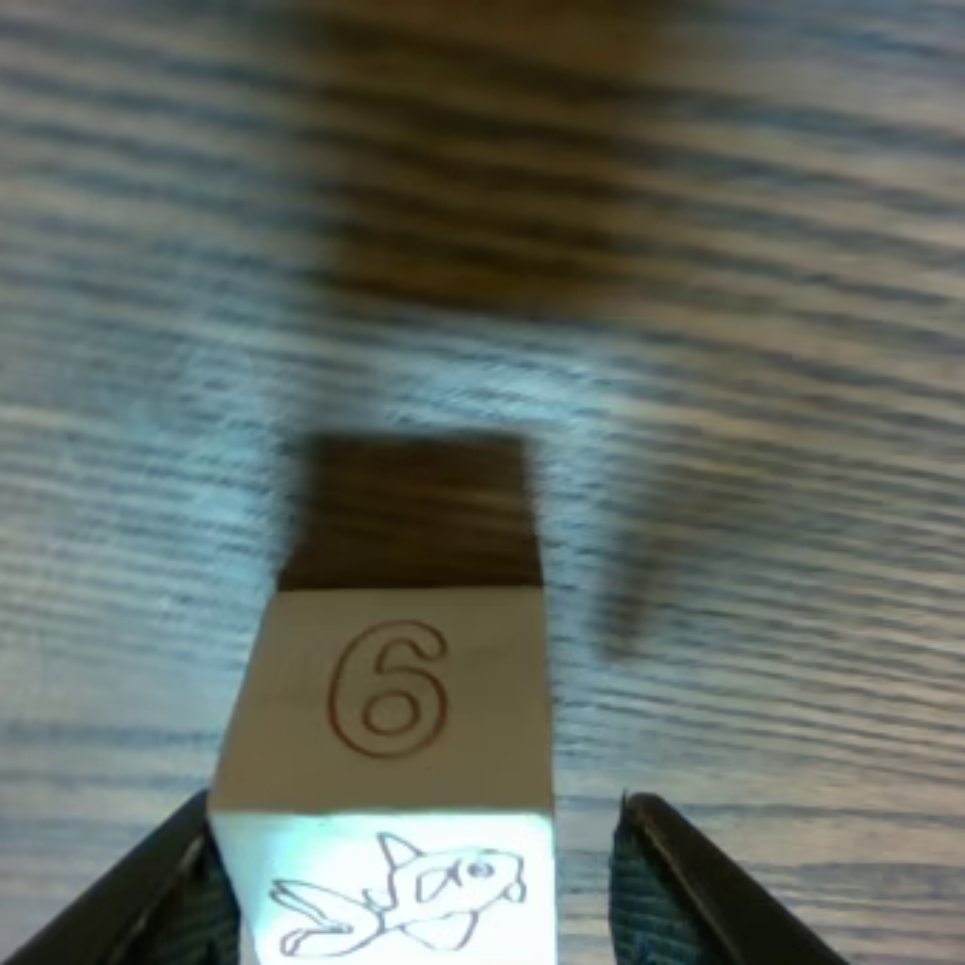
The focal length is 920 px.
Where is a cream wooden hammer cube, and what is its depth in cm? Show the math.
Pixel: (383, 796)
Edges: (213, 786), (550, 786)
Span in the image = 550 - 213 = 337 px
Real span ~ 3.0 cm
Depth = focal length * real span / span in the image = 920 * 3.0 / 337 = 8.2 cm
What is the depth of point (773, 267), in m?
0.08
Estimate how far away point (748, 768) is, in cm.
11.6
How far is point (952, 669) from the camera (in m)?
0.10
